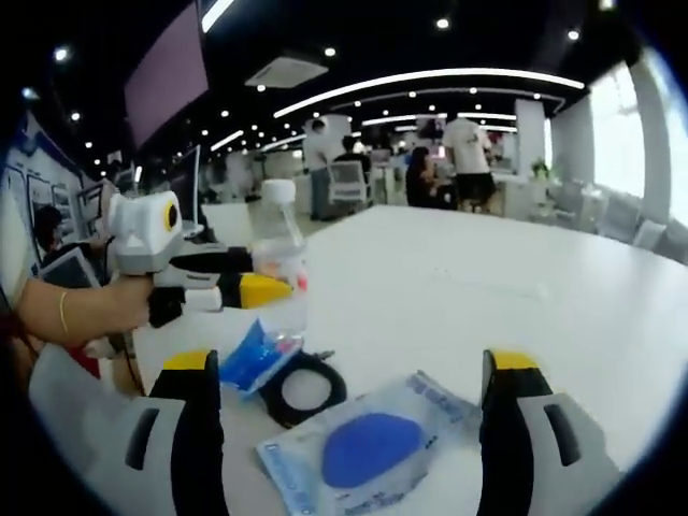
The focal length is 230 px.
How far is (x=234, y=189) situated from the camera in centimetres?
441.1

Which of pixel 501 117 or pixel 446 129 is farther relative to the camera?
pixel 501 117

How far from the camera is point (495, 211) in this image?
2.467 meters

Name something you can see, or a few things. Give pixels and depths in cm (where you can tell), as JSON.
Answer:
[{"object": "white table", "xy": [516, 290], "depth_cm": 37.4}, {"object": "blue disc", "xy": [369, 448], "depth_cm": 16.3}, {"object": "black ring", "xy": [302, 389]}, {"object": "small blue packet", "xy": [254, 357], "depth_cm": 26.3}]

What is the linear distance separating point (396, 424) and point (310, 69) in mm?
3574

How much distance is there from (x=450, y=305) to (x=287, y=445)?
13.36 inches

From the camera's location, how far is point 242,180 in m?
4.512

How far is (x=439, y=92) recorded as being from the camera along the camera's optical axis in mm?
3812

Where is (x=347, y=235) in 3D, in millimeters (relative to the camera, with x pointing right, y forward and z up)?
(-3, 783, 62)

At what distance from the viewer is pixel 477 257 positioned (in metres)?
0.528

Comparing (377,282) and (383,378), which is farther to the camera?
(377,282)

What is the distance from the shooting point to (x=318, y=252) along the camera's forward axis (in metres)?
0.672

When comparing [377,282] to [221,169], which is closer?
[377,282]

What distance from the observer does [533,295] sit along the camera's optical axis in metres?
0.347

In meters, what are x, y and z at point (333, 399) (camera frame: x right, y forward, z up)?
(-0.017, 0.229, -0.171)

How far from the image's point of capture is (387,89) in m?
3.997

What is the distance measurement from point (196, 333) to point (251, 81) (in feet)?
11.189

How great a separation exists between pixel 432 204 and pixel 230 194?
410.5cm
